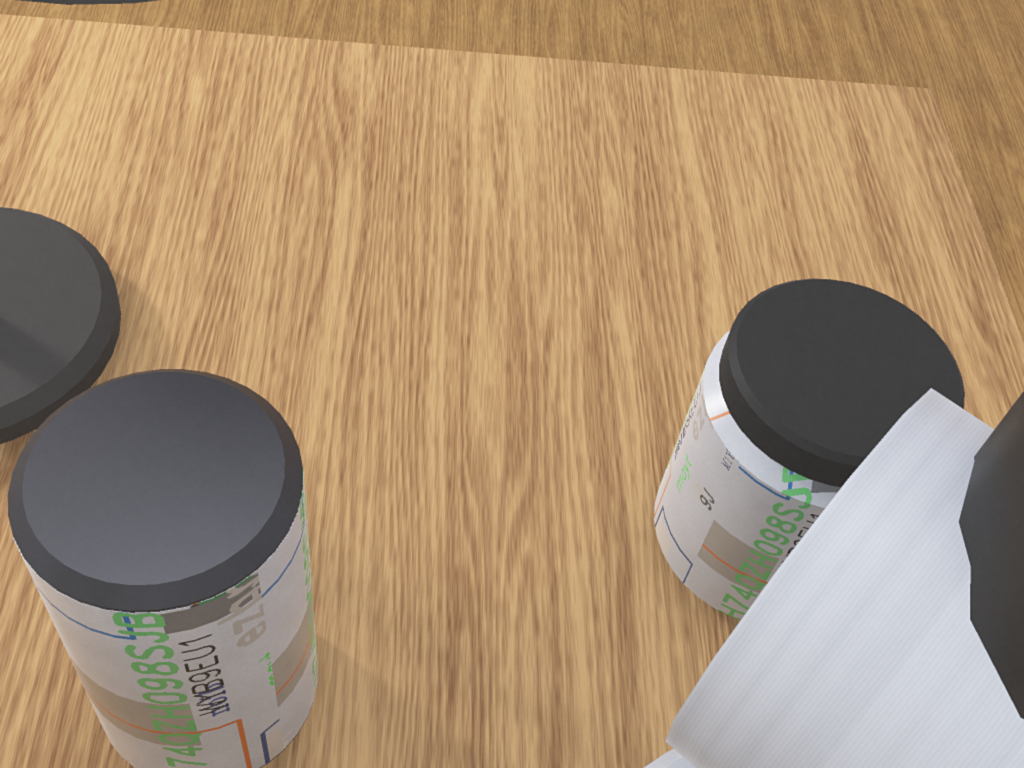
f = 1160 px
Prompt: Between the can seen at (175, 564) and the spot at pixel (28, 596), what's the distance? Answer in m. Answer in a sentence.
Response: Between the can seen at (175, 564) and the spot at pixel (28, 596), the distance is 0.150 metres.

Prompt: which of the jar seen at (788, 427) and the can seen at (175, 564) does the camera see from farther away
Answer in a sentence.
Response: From the camera's viewpoint, the farther of the jar seen at (788, 427) and the can seen at (175, 564) is the jar.

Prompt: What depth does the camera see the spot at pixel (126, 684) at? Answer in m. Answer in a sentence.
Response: The spot at pixel (126, 684) appears at a camera distance of 0.281 metres.

